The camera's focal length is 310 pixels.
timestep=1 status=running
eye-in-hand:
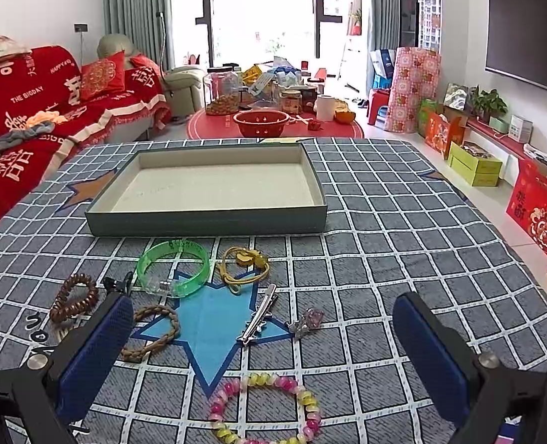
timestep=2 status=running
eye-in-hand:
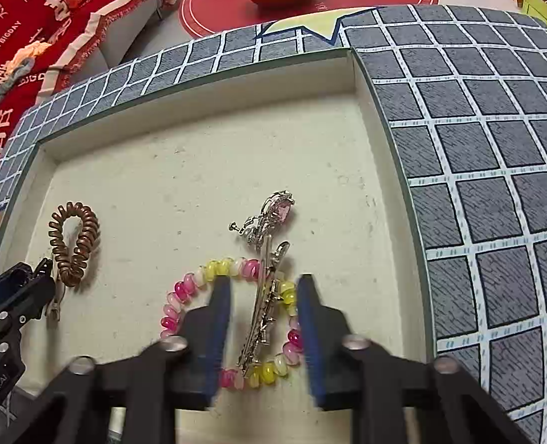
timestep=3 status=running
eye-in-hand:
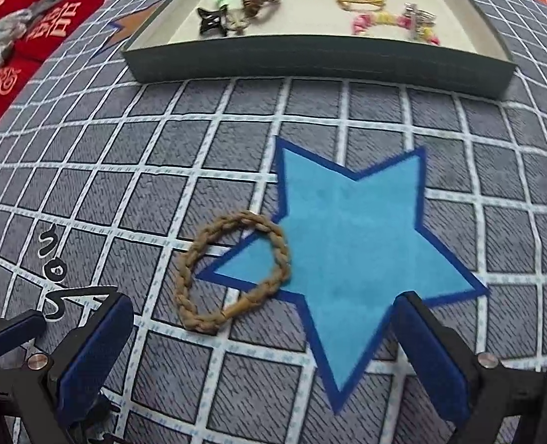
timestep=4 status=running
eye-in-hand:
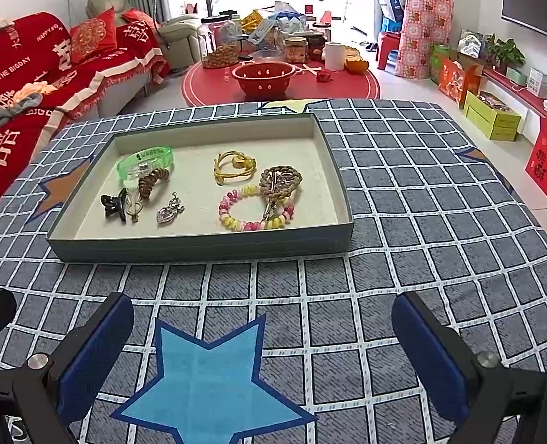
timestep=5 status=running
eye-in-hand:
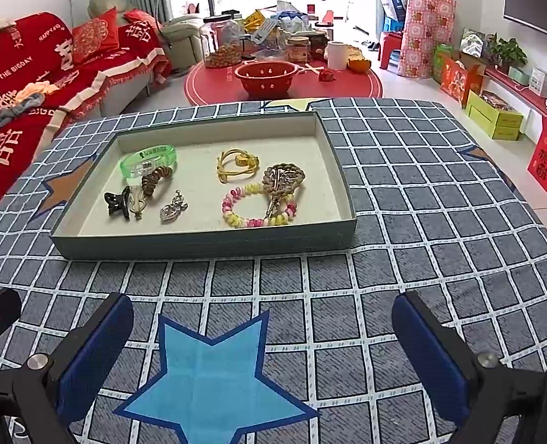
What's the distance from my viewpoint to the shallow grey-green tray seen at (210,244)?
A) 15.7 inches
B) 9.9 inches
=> B)
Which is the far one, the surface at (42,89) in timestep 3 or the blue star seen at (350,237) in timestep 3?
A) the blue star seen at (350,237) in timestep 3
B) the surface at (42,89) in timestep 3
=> B)
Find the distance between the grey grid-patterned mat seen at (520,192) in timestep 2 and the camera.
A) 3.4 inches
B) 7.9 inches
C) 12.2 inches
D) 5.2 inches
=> D)
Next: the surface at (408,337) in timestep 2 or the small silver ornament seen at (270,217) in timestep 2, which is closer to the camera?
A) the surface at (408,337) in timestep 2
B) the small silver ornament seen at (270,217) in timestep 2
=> A)
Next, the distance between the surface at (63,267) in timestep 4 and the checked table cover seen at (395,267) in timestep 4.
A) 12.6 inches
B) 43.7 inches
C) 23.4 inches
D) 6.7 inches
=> A)
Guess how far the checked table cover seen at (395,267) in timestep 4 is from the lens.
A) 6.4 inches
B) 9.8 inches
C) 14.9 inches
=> B)
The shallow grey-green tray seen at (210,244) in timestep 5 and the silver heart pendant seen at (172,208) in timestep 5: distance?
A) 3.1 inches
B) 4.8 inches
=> A)
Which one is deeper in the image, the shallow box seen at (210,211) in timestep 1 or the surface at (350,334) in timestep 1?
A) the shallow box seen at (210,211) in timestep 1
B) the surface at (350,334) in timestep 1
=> A)
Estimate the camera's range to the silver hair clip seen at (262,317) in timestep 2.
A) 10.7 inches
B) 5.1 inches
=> B)
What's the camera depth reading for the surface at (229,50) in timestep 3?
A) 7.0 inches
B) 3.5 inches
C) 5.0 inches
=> A)
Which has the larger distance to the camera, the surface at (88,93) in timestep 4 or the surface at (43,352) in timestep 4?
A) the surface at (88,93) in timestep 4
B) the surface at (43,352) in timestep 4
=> A)
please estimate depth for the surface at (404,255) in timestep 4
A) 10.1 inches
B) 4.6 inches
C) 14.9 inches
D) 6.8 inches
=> A)
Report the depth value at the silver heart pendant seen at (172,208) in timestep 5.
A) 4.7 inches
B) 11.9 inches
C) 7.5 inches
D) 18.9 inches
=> B)
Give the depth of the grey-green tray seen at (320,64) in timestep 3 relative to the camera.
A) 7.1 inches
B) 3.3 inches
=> A)
